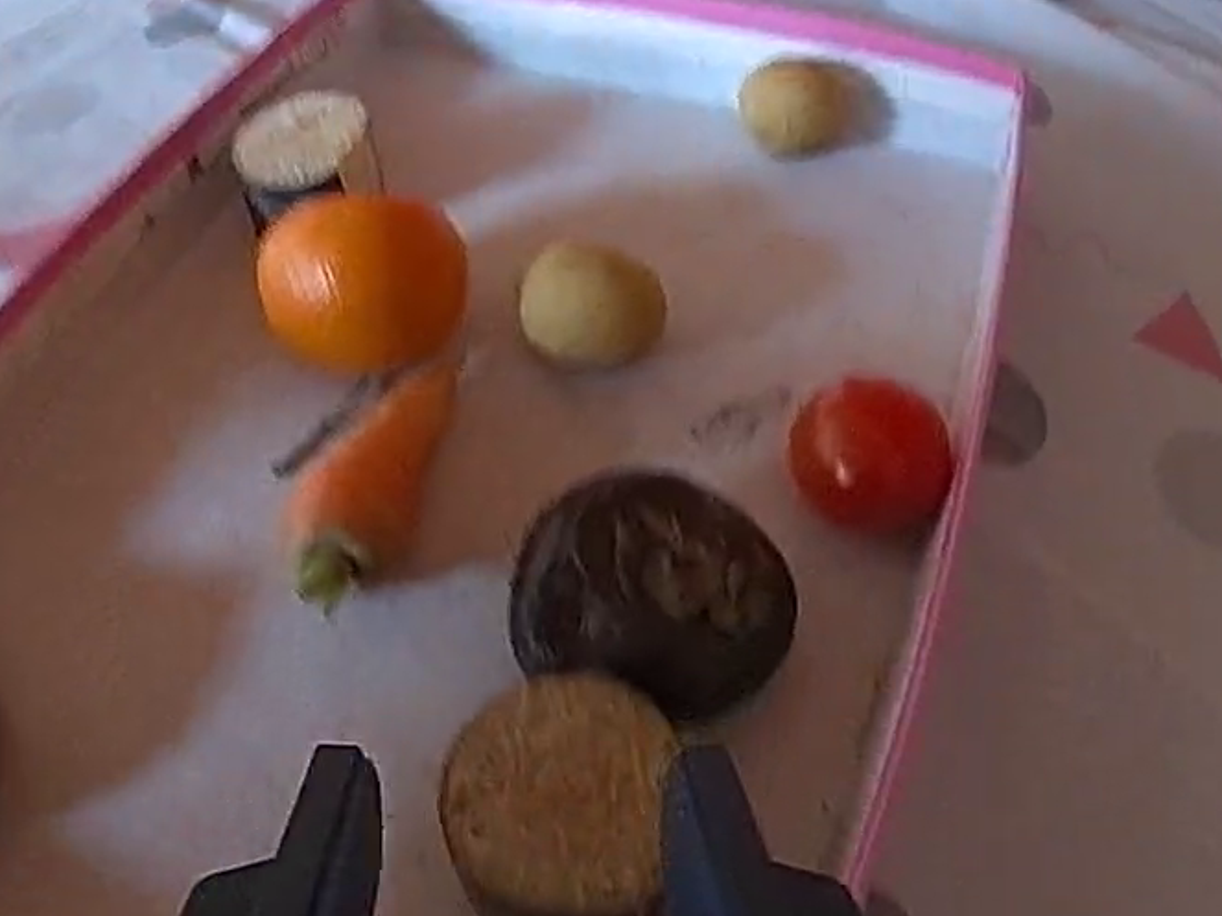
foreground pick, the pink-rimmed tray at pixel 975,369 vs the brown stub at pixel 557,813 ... brown stub
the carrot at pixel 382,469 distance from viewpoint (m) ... 0.198
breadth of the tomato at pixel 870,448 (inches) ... 1.2
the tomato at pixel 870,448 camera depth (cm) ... 18.5
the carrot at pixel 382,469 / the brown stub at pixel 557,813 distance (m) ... 0.076
